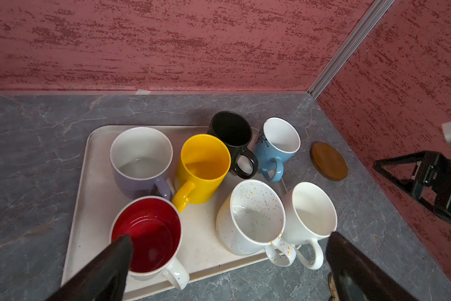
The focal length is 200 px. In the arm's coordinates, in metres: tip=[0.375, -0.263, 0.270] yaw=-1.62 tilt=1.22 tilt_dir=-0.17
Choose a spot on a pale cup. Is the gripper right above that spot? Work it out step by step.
Pale cup: at (142, 160)
Where the gripper would land: (167, 298)
Gap right in the image ≈ -0.082 m
Gap up in the image ≈ 0.185 m
Image right, in the arm's axes = (cos(yaw), sin(yaw)) = (cos(-1.62), sin(-1.62)) = (-0.049, -0.999)
Image up, in the arm's axes = (-sin(yaw), cos(yaw)) = (0.999, -0.049)
Move = gap right × image right + gap up × image up = -0.082 × (-0.049, -0.999) + 0.185 × (0.999, -0.049) = (0.189, 0.073) m
Goal = tip + move = (0.375, -0.263) + (0.189, 0.073) = (0.564, -0.190) m
Distance to move = √(0.189² + 0.073²) = 0.203 m
Lined up (within 0.02 m)? 0.203 ≥ 0.02, so no
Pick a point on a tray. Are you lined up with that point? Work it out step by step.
Tray: at (87, 200)
Where the gripper would land: (167, 298)
Gap right in the image ≈ -0.145 m
Gap up in the image ≈ 0.111 m
Image right, in the arm's axes = (cos(yaw), sin(yaw)) = (cos(-1.62), sin(-1.62)) = (-0.049, -0.999)
Image up, in the arm's axes = (-sin(yaw), cos(yaw)) = (0.999, -0.049)
Move = gap right × image right + gap up × image up = -0.145 × (-0.049, -0.999) + 0.111 × (0.999, -0.049) = (0.118, 0.139) m
Goal = tip + move = (0.375, -0.263) + (0.118, 0.139) = (0.493, -0.124) m
Distance to move = √(0.118² + 0.139²) = 0.182 m
Lined up (within 0.02 m)? 0.182 ≥ 0.02, so no
